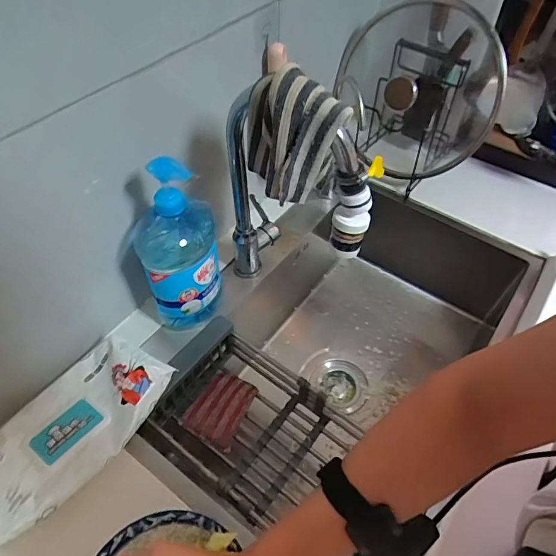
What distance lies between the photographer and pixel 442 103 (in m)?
0.866

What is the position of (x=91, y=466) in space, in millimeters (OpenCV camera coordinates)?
(-224, 227, 533)

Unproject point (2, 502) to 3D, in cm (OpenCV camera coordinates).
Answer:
(-30.4, 24.7, 48.8)

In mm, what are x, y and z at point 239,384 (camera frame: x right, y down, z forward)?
(-62, 171, 708)

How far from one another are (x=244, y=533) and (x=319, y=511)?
0.797 ft

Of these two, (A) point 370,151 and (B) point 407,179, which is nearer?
(B) point 407,179

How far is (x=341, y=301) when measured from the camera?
970mm

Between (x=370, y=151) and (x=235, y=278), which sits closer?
(x=235, y=278)

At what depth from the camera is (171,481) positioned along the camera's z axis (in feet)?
1.828

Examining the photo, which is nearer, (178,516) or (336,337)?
(178,516)

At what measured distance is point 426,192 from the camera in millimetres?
855

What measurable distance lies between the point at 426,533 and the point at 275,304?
594mm

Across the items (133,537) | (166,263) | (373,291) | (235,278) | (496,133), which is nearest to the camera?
(133,537)

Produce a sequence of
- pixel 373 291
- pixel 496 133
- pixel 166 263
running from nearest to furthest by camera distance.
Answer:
1. pixel 166 263
2. pixel 496 133
3. pixel 373 291

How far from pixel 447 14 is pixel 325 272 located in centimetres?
53.7

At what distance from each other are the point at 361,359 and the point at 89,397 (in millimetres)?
519

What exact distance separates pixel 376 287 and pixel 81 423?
651 mm

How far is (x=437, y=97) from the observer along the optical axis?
85.8 cm

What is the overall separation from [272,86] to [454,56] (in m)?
0.504

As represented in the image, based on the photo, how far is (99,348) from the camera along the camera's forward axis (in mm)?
632

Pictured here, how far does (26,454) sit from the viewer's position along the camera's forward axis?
1.745 feet

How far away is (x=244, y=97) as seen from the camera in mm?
517

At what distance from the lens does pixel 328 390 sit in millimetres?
880
